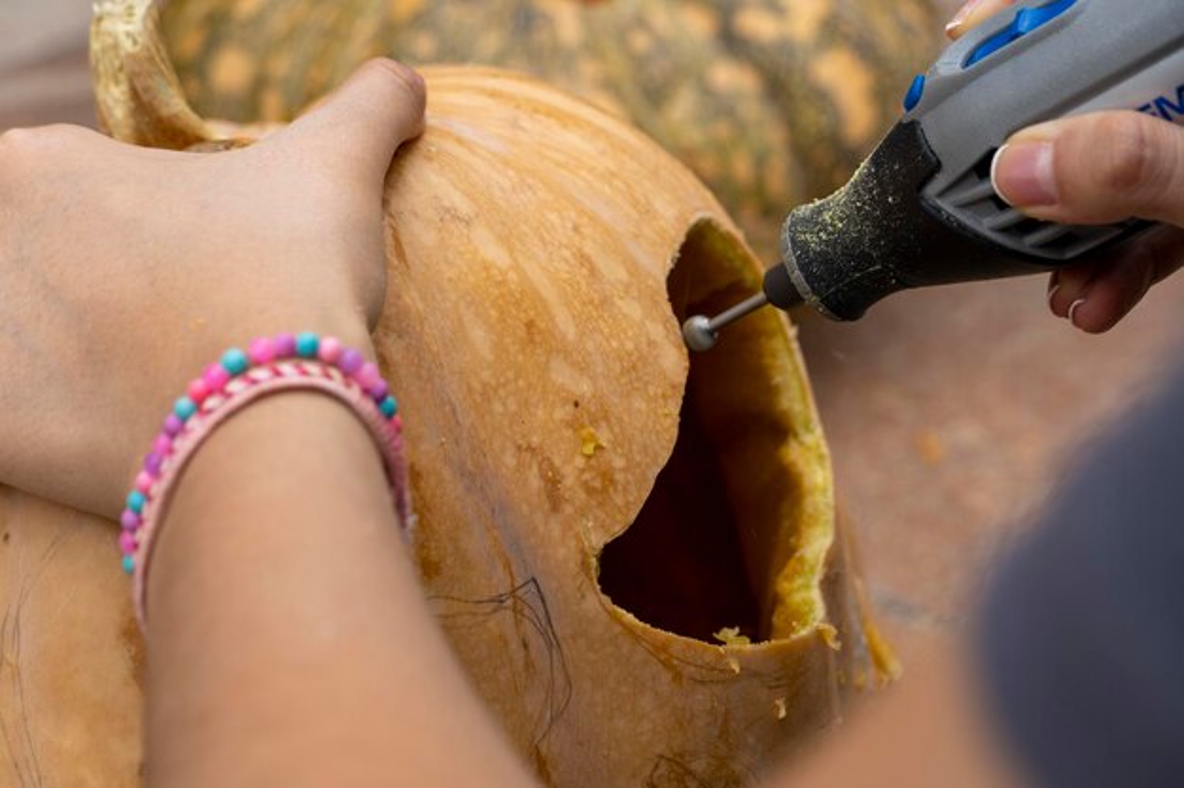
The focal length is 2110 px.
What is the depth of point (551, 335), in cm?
46.5
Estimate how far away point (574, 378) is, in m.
0.463
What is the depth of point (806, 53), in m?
0.739
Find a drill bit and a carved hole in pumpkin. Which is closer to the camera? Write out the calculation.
Drill bit: pixel (710, 325), depth ≈ 48.3 cm
Carved hole in pumpkin: pixel (713, 473), depth ≈ 56.1 cm
Depths: 48.3 < 56.1
Closer to the camera: drill bit
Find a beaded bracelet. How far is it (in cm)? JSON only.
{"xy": [233, 397], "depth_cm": 37.0}
